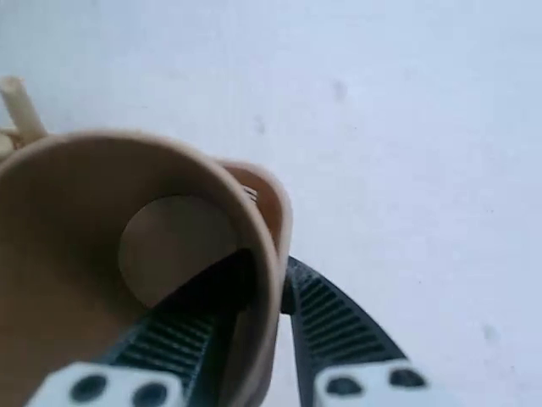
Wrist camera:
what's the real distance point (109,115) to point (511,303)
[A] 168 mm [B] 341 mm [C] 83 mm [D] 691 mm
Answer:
B
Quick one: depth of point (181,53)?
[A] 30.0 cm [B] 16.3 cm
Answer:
A
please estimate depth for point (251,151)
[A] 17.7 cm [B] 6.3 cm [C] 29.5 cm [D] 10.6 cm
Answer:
C
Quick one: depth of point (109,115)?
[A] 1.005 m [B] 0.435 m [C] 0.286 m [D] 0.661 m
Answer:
C
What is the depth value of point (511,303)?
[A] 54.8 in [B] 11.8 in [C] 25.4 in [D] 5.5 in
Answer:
B
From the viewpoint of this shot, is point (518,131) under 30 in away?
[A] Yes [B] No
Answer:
A
